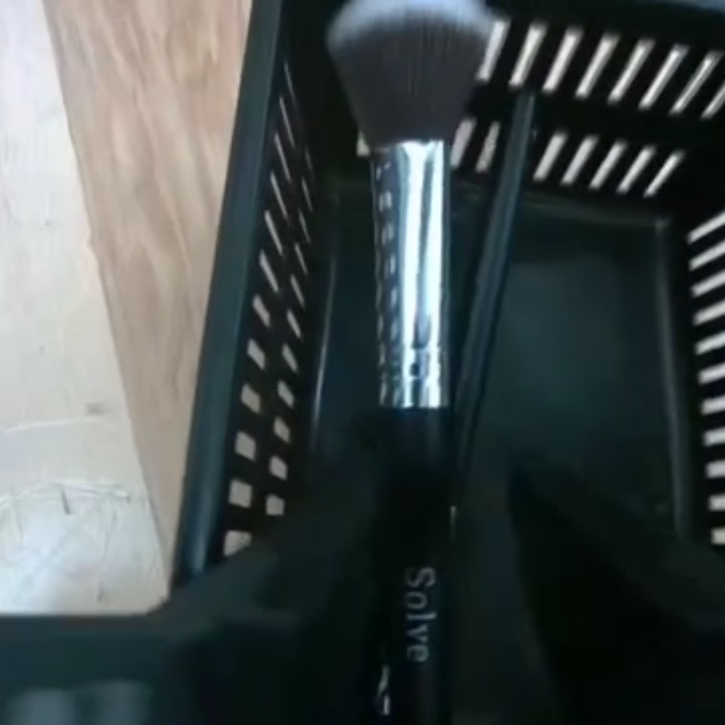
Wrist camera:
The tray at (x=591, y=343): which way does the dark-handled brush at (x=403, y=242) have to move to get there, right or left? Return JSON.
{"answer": "right"}
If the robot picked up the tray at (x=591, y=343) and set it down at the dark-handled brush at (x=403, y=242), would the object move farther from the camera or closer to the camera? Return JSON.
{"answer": "closer"}
